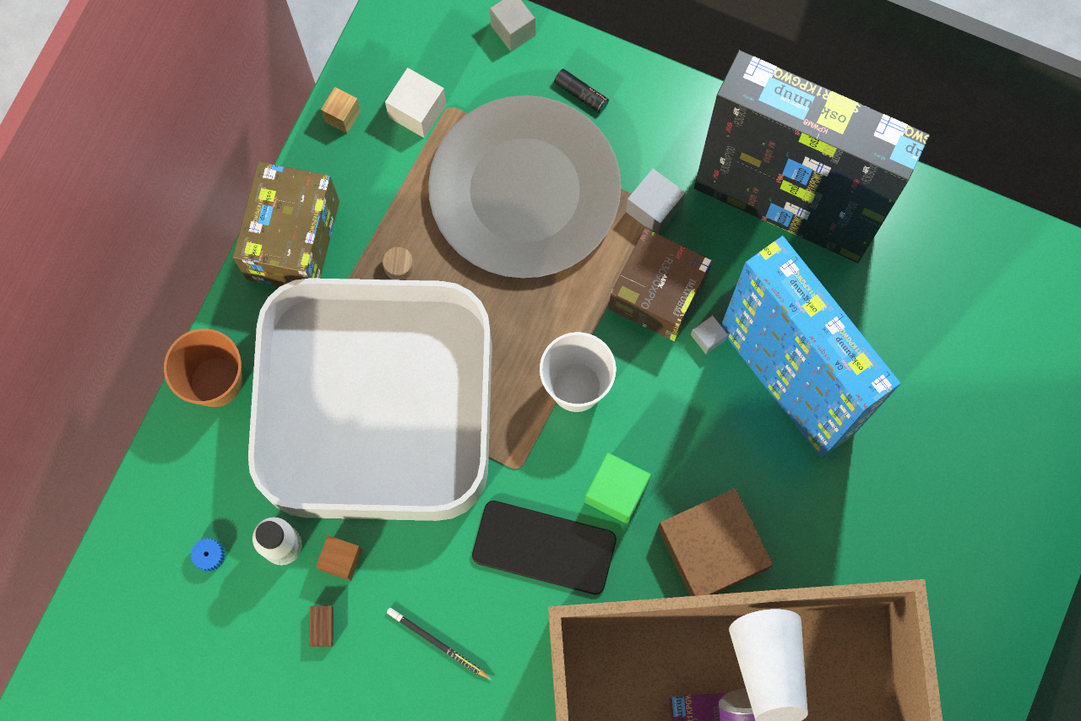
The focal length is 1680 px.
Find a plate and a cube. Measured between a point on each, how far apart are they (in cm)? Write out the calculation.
Plate: pixel (524, 187), depth ≈ 206.1 cm
Cube: pixel (415, 102), depth ≈ 204.0 cm
Gap across the image ≈ 16.6 cm
Depth gap = 206.1 - 204.0 = 2.1 cm
Total distance = sqrt(gap across the image^2 + depth gap^2) = sqrt(16.6^2 + 2.1^2) = 16.7 cm
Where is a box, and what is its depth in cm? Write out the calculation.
Pixel: (660, 284)
Edges: (639, 323), (679, 244)
Size in the image = sqrt((679 - 639)^2 + (323 - 244)^2) = 89 px
True size ≈ 10.5 cm
Distance from the camera = focal length * true size / size in the image = 1680 * 10.5 / 89 = 198.2 cm
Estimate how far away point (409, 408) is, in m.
1.998
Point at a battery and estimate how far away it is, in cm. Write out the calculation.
Pixel: (581, 90)
Edges: (558, 75), (604, 106)
Size in the image = sqrt((604 - 558)^2 + (106 - 75)^2) = 55 px
True size ≈ 7.1 cm
Distance from the camera = focal length * true size / size in the image = 1680 * 7.1 / 55 = 216.9 cm
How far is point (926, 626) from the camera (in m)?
1.772
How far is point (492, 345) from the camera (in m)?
2.019
